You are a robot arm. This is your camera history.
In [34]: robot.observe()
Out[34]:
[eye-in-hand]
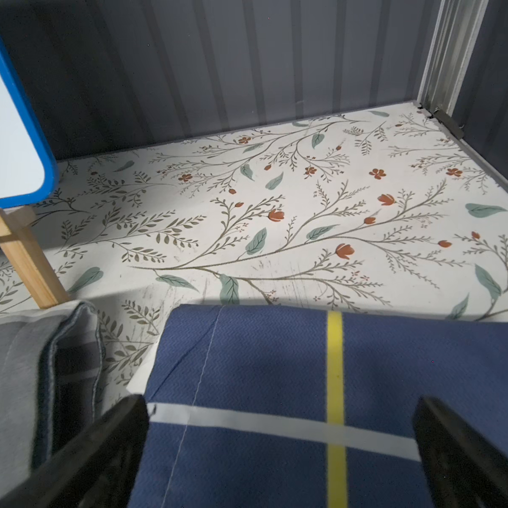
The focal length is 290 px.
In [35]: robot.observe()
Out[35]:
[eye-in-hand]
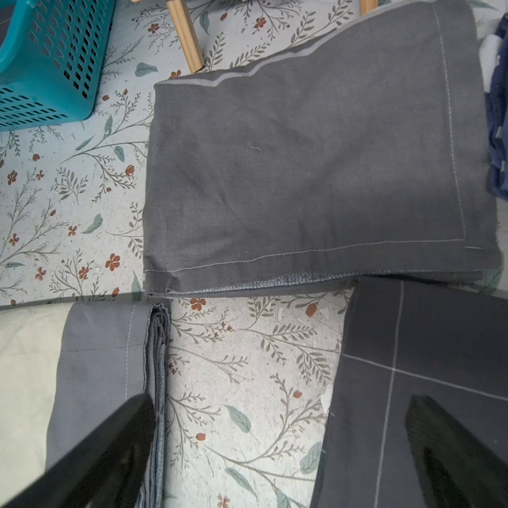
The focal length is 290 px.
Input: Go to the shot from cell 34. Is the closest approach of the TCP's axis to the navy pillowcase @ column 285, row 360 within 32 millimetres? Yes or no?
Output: no
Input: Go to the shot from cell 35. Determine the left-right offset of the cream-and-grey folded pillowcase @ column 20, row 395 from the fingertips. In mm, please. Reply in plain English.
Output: My estimate is 244 millimetres to the left.
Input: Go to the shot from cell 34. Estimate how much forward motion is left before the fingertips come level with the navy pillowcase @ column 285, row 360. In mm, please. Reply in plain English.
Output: 67 millimetres more.
